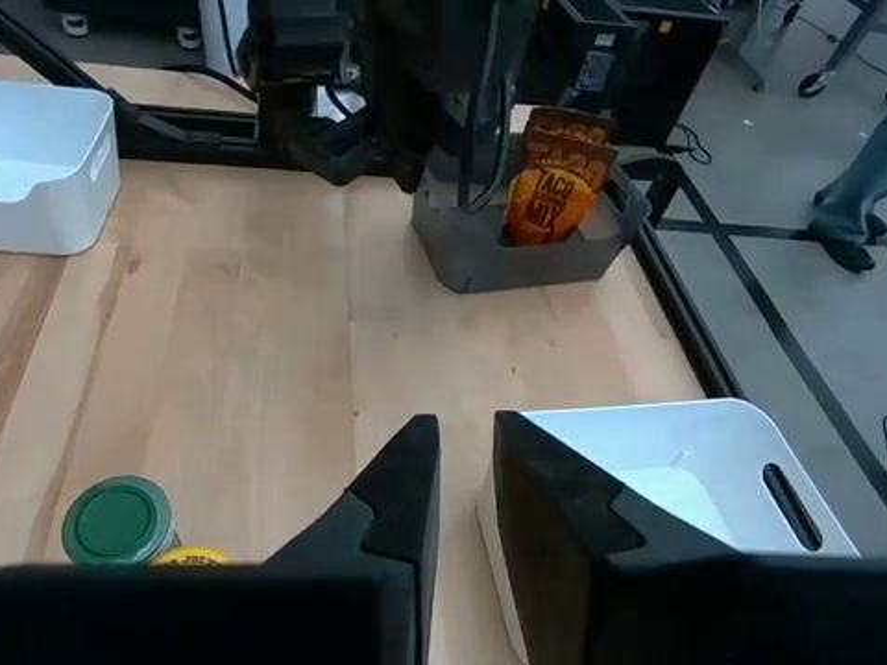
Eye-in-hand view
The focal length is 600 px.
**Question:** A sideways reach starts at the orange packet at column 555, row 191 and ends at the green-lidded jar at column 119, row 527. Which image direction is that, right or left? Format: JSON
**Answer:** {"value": "left"}

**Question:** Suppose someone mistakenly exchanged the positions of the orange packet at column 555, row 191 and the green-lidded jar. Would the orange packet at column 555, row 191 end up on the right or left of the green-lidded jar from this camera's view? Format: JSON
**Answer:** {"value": "left"}

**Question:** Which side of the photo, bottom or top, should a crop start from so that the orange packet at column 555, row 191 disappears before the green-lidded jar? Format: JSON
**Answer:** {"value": "top"}

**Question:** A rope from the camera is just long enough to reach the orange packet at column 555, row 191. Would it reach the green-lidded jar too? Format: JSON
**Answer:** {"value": "yes"}

